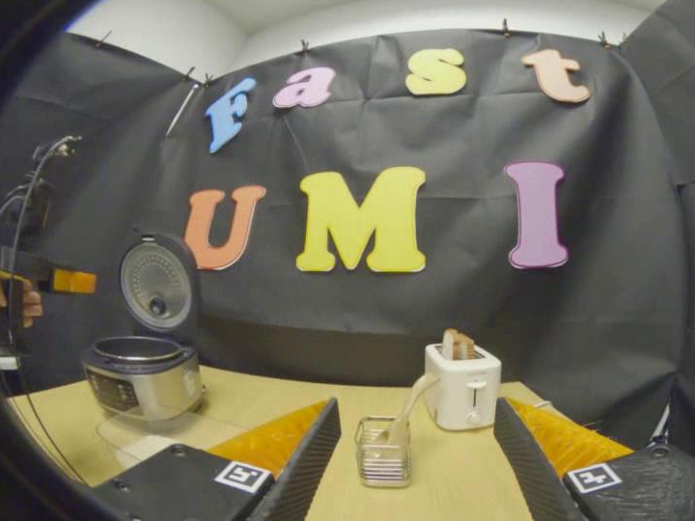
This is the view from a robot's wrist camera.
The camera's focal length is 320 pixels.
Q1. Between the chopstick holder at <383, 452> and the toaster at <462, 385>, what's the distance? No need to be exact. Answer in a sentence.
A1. A string stretched from the chopstick holder at <383, 452> to the toaster at <462, 385> would measure 21 centimeters.

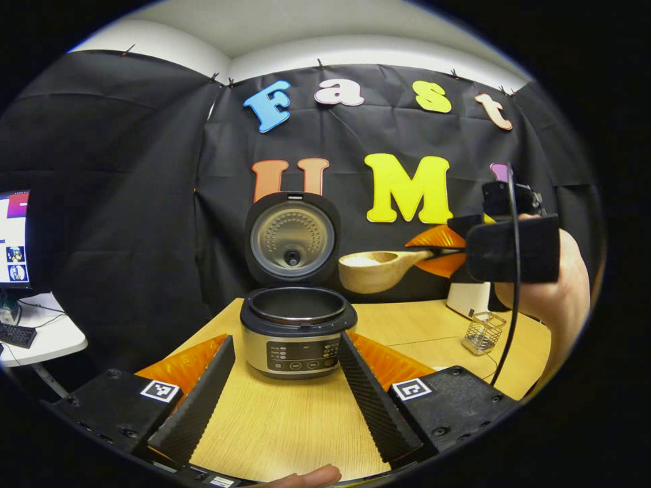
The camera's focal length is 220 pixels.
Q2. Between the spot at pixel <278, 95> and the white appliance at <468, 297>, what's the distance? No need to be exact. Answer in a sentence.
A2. A string stretched from the spot at pixel <278, 95> to the white appliance at <468, 297> would measure 120 centimeters.

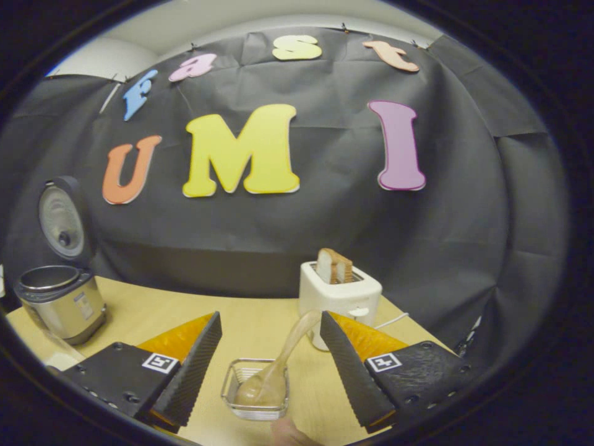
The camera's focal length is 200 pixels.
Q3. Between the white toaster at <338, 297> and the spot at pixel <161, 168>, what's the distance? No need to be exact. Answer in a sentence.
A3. A string stretched from the white toaster at <338, 297> to the spot at pixel <161, 168> would measure 69 centimeters.

